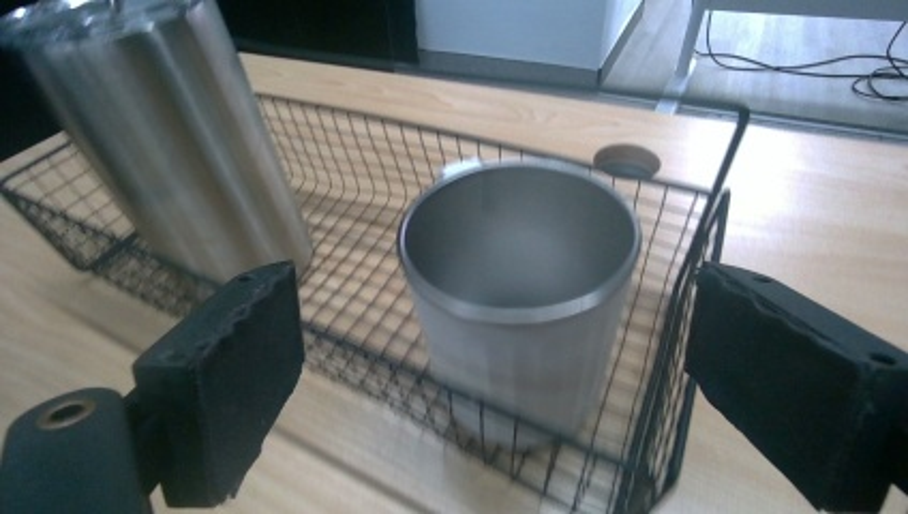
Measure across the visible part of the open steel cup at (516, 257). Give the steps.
Real span ≈ 10.0 cm
Edges: (479, 395), (542, 162)
Apparent span = √((542 − 479)² + (395 − 162)²) = 241 px
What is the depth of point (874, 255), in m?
0.276
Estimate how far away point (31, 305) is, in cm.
31.2
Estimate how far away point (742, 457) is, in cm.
20.4
